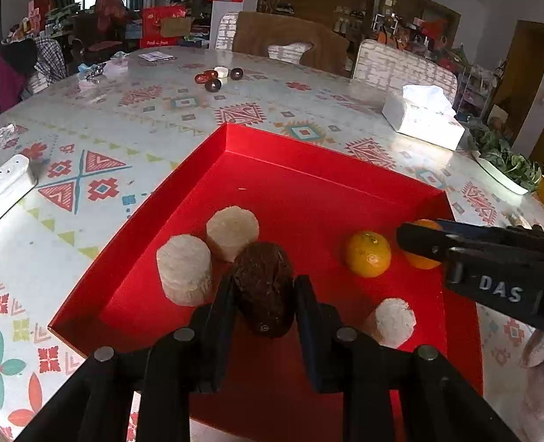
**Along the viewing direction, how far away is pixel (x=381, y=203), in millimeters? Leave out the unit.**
252

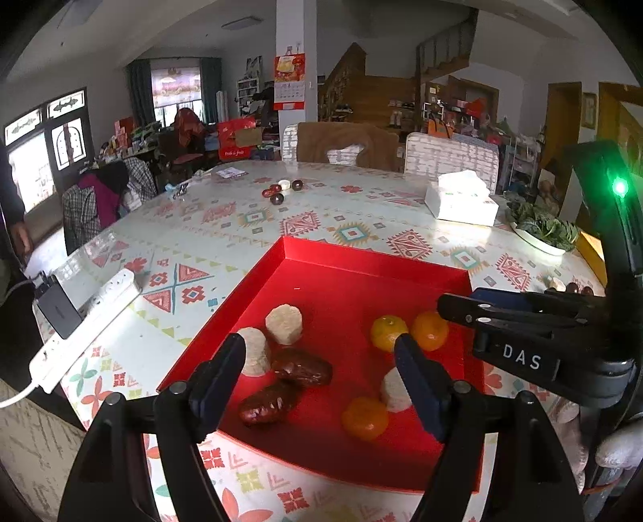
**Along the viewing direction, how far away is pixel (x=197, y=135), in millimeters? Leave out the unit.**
2811

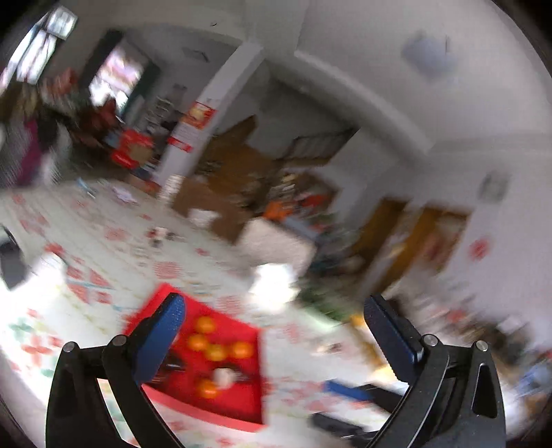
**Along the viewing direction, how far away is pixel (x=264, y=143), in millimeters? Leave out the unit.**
4534

